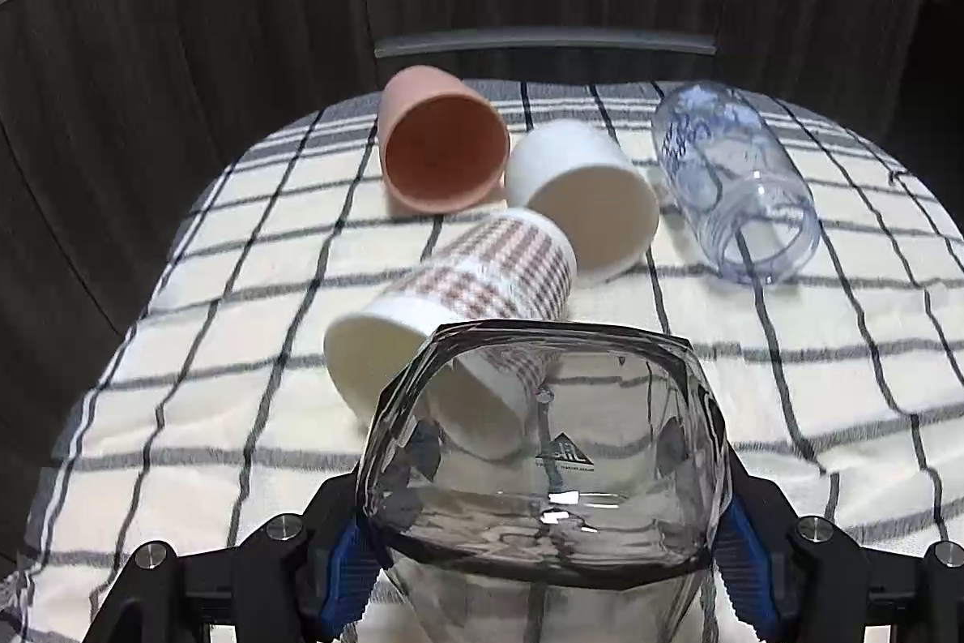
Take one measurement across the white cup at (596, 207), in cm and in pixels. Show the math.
Real size ≈ 8.1 cm
Opposite edges: (524, 135), (642, 253)
Apparent size = √((642 − 524)² + (253 − 135)²) = 167 px
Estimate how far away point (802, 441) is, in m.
0.181
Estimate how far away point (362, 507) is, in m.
0.076
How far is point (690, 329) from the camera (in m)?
0.225
